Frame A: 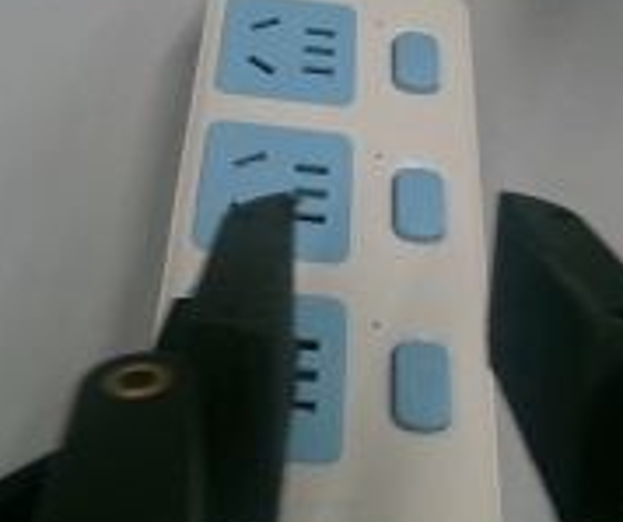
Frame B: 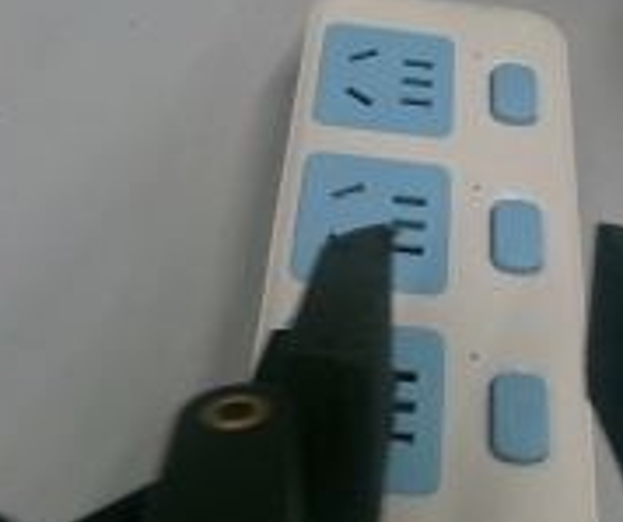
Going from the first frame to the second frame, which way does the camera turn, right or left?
left

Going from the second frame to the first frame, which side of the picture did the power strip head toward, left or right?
left

